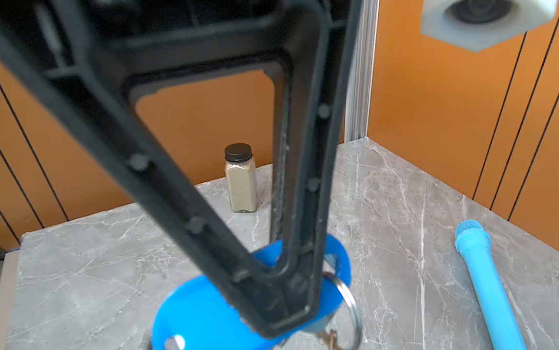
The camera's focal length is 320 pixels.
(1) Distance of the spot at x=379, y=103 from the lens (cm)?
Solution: Somewhere near 75.1 cm.
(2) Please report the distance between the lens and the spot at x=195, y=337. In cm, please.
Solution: Its depth is about 7.5 cm.
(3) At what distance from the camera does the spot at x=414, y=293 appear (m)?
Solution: About 0.402 m from the camera.
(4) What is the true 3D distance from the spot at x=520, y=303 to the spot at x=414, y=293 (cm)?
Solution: My estimate is 13.9 cm.
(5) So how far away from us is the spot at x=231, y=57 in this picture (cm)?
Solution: I'd say 7.7 cm.
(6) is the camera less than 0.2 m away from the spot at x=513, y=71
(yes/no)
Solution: No.
